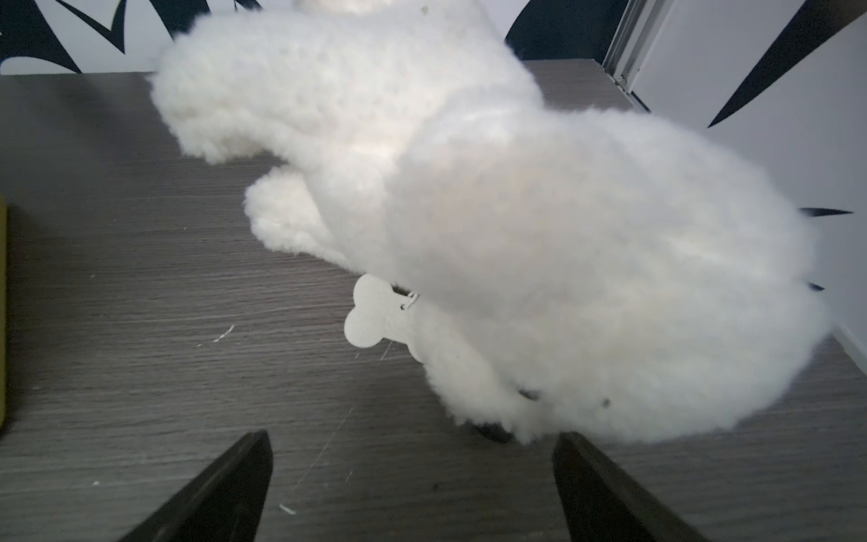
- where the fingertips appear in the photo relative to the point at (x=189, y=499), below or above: above
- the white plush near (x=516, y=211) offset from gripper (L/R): right: 2.0 cm
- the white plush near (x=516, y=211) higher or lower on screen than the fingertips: higher
